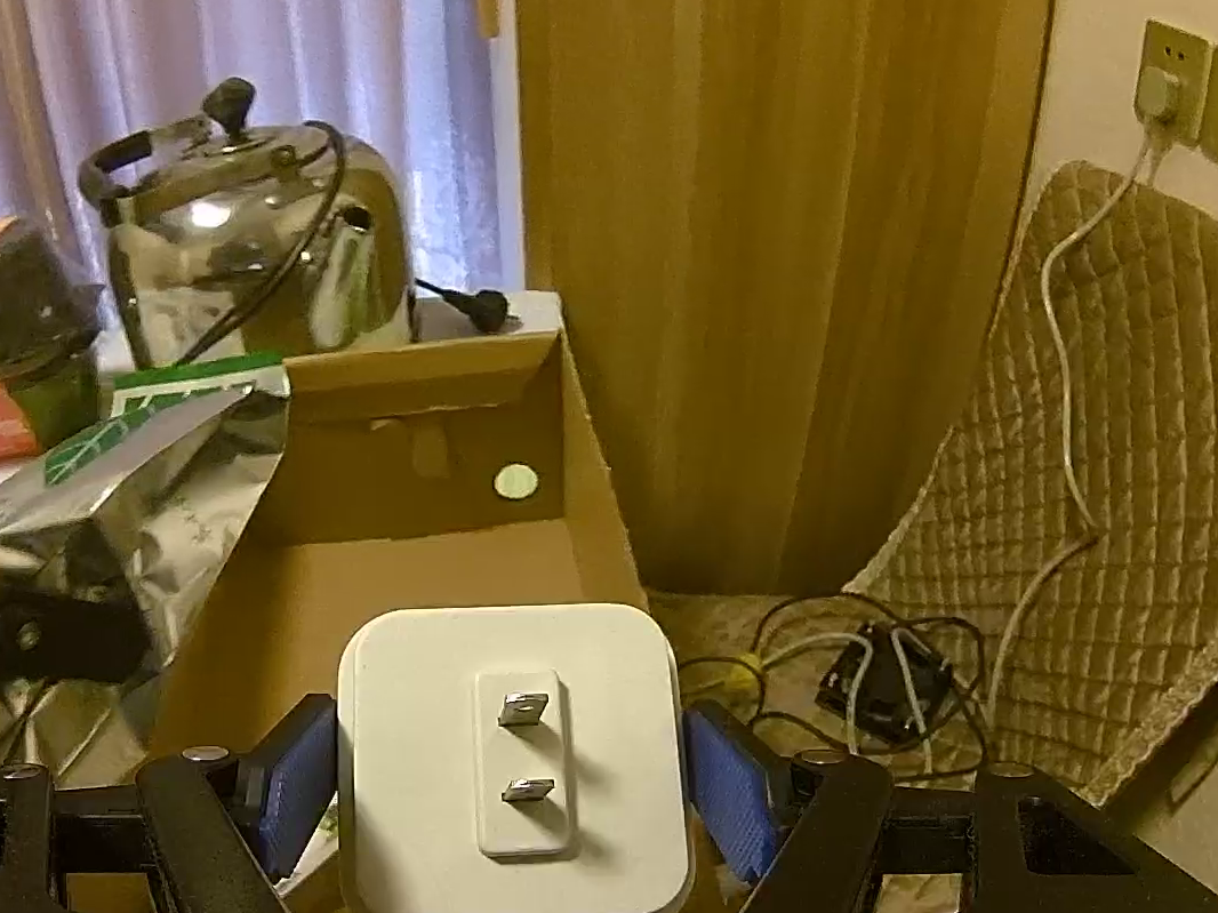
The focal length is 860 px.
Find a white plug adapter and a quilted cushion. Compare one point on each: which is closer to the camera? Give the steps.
White plug adapter: at (608, 750), depth ≈ 12.2 cm
Quilted cushion: at (1145, 464), depth ≈ 49.9 cm
Comparison: 12.2 < 49.9
Closer: white plug adapter
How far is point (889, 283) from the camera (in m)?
0.773
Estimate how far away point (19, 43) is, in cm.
119.5
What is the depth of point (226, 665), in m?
0.444
